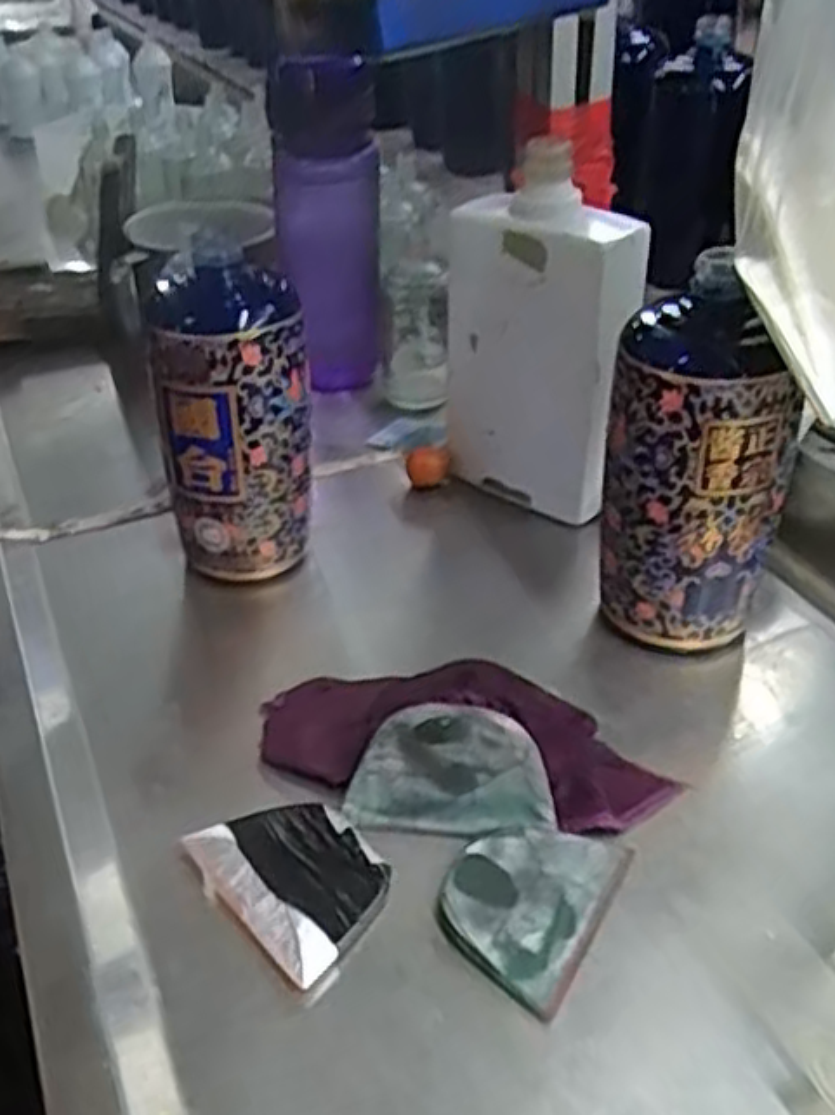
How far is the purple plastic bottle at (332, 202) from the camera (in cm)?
77.4
